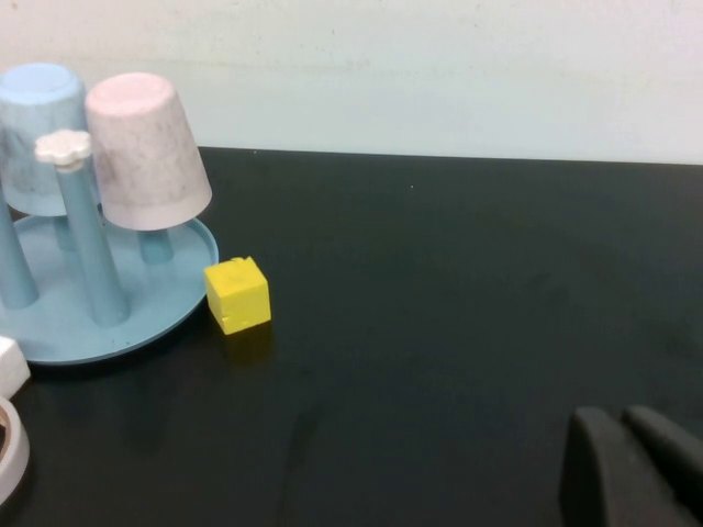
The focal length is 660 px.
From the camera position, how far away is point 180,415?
0.35 meters

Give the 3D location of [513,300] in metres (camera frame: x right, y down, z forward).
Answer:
(0.108, 0.018, 0.417)

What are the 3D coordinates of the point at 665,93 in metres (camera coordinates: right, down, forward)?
(0.244, -0.135, 0.507)

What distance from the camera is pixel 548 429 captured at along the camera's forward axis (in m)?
0.34

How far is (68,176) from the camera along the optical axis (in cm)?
33.7

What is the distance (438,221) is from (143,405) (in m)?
0.24

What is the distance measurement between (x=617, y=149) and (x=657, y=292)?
16.2 centimetres

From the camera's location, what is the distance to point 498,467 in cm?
32.6

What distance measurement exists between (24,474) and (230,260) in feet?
0.52

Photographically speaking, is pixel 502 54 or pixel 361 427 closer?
pixel 361 427

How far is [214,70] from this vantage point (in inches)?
20.63

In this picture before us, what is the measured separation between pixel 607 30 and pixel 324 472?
372 mm

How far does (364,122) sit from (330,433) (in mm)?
288

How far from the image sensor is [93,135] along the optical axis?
0.36 meters

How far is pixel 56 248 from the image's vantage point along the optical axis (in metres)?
0.44

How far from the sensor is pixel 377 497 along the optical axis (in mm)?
312

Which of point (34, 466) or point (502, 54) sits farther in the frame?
point (502, 54)

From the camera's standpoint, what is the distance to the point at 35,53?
1.731ft

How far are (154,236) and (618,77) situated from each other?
35.8 centimetres

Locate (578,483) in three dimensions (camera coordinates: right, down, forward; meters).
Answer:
(0.037, 0.034, 0.106)

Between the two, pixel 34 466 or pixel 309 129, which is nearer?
pixel 34 466
